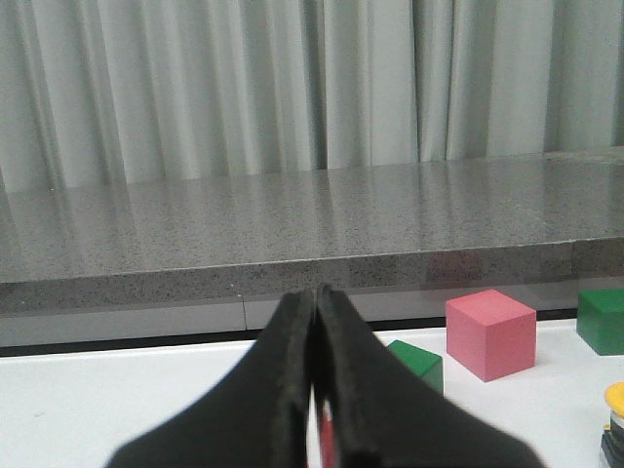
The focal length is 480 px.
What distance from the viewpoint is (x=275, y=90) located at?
45.50 inches

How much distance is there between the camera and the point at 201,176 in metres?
1.171

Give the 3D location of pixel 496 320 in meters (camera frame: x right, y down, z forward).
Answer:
(0.173, 0.101, 0.452)

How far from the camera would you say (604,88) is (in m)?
1.114

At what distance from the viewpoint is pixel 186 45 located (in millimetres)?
1101

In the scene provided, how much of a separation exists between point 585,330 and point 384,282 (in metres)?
0.213

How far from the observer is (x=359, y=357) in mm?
85

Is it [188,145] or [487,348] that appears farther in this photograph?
[188,145]

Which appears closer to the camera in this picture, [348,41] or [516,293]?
[516,293]

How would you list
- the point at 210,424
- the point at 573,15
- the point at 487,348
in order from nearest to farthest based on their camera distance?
the point at 210,424 < the point at 487,348 < the point at 573,15

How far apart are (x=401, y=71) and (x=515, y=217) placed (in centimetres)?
57.0

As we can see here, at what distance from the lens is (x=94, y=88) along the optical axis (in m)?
1.162

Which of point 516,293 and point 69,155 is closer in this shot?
point 516,293

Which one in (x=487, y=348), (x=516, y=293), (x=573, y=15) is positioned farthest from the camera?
(x=573, y=15)

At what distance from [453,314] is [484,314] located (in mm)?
33

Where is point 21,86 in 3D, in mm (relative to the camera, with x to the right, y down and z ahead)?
(-690, -299, 1143)

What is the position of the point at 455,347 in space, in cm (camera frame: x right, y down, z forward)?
(14.7, 13.9, 49.5)

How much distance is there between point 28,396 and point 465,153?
38.80 inches

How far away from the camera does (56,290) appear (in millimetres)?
560

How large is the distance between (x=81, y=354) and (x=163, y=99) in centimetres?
72.2

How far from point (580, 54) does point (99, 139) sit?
1.158 meters

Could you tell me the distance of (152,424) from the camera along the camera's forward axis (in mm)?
451

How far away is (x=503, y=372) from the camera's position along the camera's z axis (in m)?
0.465
